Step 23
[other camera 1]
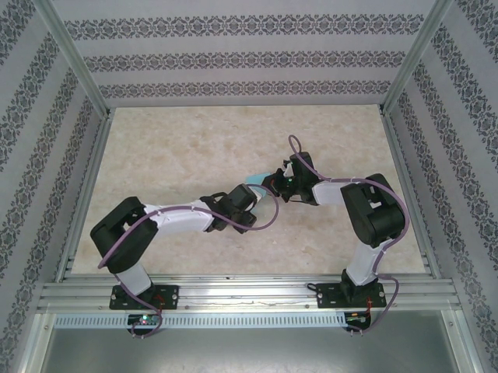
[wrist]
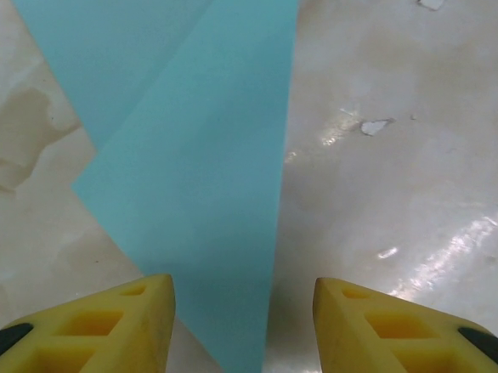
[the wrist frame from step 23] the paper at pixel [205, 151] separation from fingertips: 5 centimeters.
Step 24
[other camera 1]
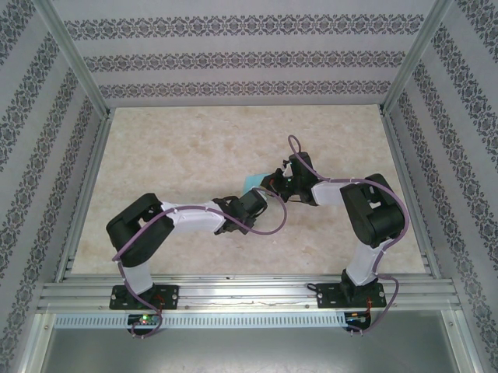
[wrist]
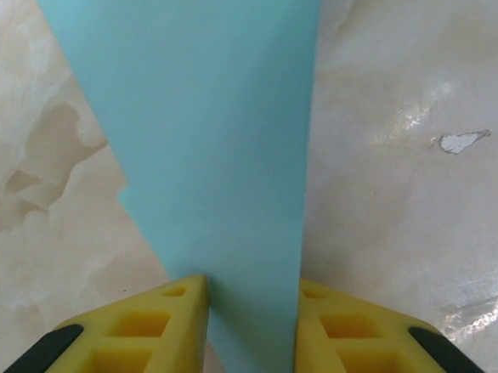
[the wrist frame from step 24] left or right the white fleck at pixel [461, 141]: Right.
